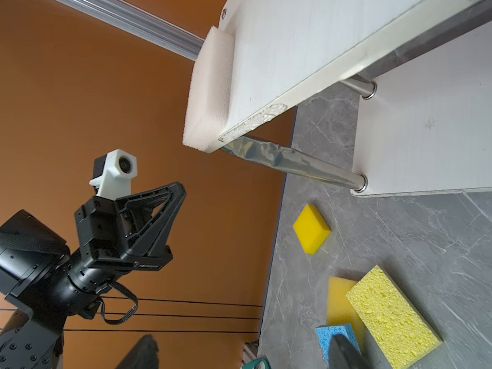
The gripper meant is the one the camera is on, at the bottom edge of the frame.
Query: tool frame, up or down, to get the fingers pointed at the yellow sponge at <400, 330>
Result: down
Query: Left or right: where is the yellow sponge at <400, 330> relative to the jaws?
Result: right
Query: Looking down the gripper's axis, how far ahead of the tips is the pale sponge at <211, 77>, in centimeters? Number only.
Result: 24.1
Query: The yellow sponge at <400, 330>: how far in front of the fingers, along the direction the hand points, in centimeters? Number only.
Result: 20.9
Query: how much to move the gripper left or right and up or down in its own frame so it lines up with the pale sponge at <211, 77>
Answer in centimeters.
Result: 2.8 to the left / 5.7 up
